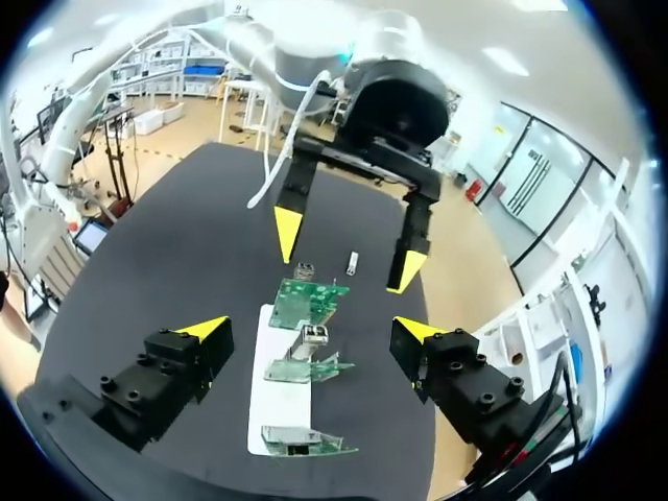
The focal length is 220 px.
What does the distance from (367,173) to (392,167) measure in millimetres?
25

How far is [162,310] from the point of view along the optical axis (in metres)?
0.258

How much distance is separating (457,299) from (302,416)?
1.881 m

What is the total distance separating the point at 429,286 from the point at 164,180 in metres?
1.820

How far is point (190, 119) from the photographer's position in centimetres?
245.9

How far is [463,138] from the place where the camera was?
3644 mm

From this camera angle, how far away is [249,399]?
0.738 feet

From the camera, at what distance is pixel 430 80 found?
100 millimetres

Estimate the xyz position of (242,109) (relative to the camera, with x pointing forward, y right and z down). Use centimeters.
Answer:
(315.9, -133.1, -232.7)

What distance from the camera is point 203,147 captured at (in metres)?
0.575

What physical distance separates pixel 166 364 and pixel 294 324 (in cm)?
21.8

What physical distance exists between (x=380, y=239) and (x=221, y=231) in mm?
362

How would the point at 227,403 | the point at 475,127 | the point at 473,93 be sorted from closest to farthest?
the point at 227,403, the point at 473,93, the point at 475,127

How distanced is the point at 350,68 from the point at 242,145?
8.145ft

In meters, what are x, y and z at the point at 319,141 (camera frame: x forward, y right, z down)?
(0.166, 0.000, -0.082)

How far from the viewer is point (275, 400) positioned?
23.1cm

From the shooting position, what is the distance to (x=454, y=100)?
10.290 ft

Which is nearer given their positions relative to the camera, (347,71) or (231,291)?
(347,71)

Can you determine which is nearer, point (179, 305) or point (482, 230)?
point (179, 305)

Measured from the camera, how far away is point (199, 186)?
0.459 meters

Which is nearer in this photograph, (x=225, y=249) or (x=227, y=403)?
(x=227, y=403)

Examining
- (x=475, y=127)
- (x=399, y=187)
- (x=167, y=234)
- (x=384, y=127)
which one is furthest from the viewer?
(x=475, y=127)

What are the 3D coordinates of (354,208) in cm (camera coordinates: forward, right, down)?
(58.1, 9.3, -9.3)
